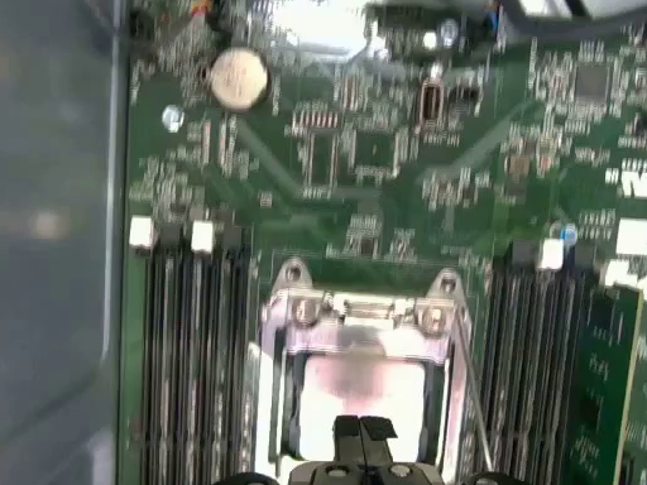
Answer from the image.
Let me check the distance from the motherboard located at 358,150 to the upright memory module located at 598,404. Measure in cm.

12.0

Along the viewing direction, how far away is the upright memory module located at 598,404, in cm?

16.6

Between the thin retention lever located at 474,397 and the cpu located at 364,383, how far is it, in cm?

4.3

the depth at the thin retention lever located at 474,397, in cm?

18.6

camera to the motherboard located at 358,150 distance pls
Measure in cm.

18.2

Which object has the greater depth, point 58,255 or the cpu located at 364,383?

cpu located at 364,383

